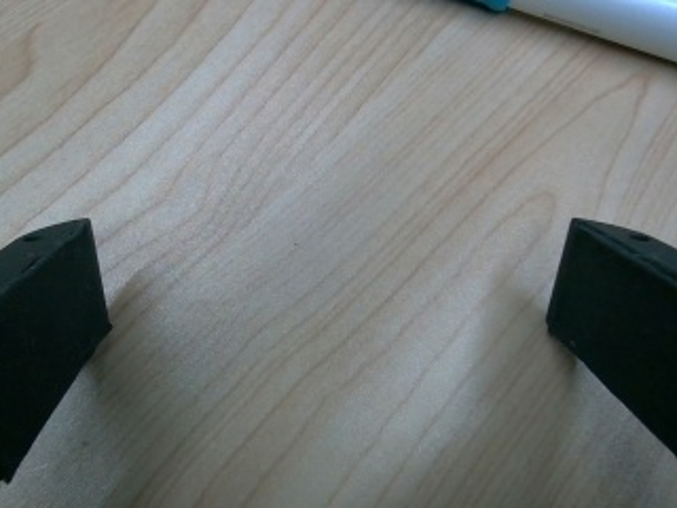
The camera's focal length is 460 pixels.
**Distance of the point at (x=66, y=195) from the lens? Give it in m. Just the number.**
0.100

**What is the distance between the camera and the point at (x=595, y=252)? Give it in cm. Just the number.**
7.8

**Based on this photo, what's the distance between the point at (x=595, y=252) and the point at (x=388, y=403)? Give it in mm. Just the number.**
45

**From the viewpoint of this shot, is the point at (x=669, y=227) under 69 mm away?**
no

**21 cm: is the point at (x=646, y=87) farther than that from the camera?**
no

